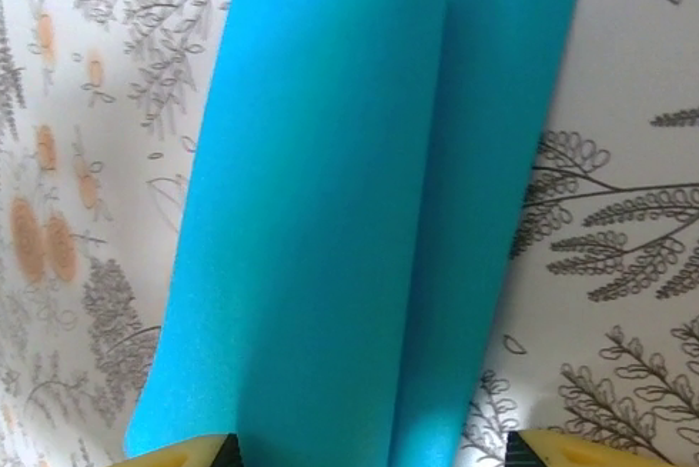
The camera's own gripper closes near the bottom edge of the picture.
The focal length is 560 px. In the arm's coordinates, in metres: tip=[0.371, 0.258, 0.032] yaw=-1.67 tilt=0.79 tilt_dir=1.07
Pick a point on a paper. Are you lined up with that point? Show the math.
Paper: at (321, 189)
Where the gripper would land if it went straight down: (380, 454)
Gap right in the picture ~ -0.004 m
Gap up in the picture ~ 0.045 m
Picture right, in the arm's axes = (cos(yaw), sin(yaw)) = (cos(-1.67), sin(-1.67)) = (-0.099, -0.995)
Picture up, in the arm's axes = (-sin(yaw), cos(yaw)) = (0.995, -0.099)
Move = gap right * picture right + gap up * picture up = -0.004 * (-0.099, -0.995) + 0.045 * (0.995, -0.099) = (0.045, 0.000) m
Target = tip + move = (0.371, 0.258) + (0.045, 0.000) = (0.416, 0.258) m
Length of the move = sqrt(0.045**2 + 0.000**2) = 0.045 m
Lined up (within 0.02 m)? 0.045 >= 0.02, so no
